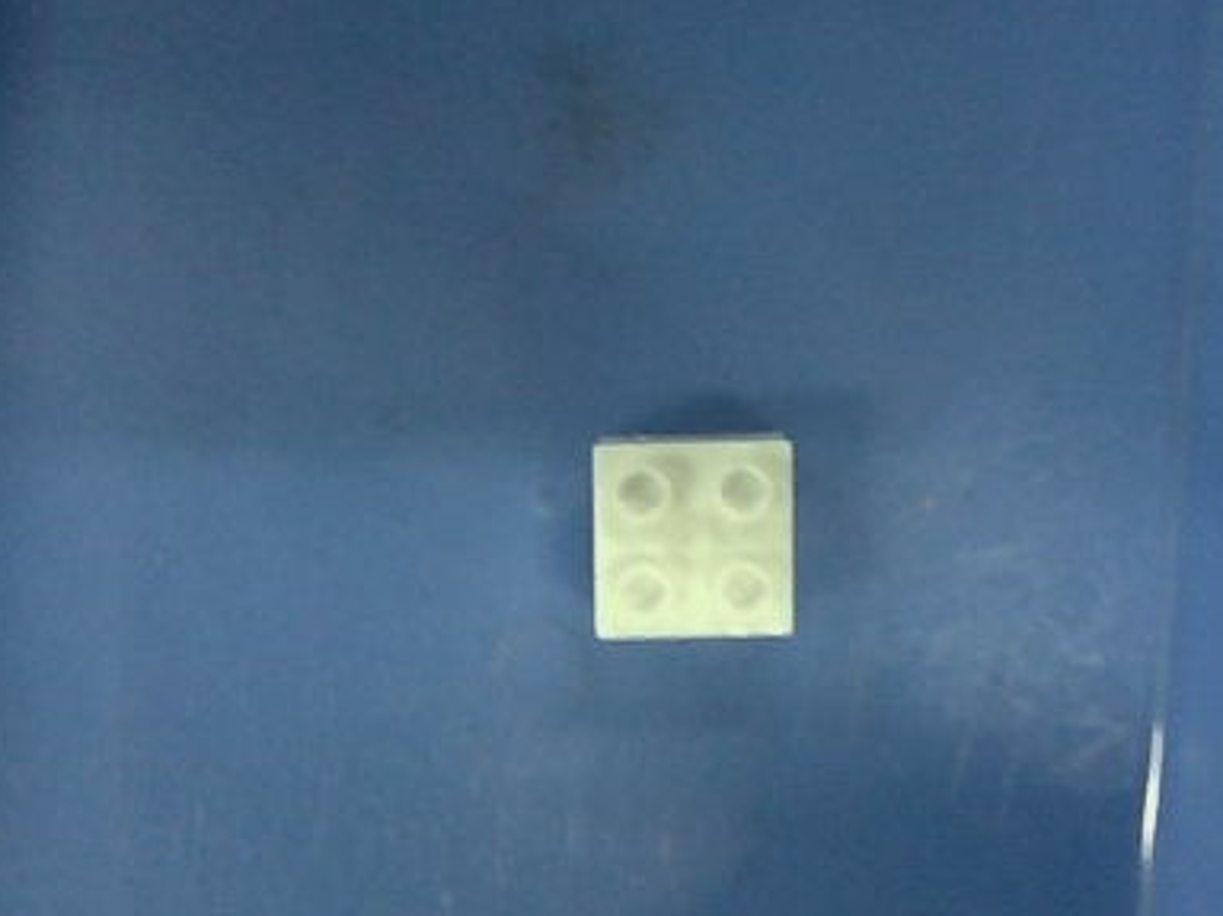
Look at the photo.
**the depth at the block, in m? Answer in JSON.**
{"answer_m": 0.278}

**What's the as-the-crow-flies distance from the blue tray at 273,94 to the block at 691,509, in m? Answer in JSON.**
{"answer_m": 0.116}

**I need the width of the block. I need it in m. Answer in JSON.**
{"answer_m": 0.037}

